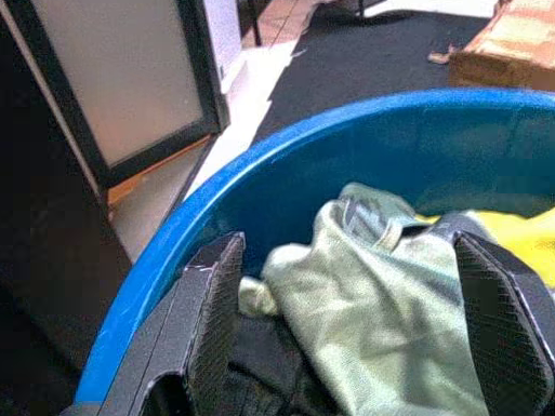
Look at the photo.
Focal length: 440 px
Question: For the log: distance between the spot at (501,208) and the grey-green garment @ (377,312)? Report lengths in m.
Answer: approx. 0.144 metres

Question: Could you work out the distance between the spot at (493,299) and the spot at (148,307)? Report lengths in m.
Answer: approx. 0.109 metres

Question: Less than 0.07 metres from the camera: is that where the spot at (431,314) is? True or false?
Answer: false

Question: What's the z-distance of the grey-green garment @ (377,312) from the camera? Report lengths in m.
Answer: approx. 0.164 metres

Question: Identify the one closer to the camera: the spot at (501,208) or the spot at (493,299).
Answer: the spot at (493,299)

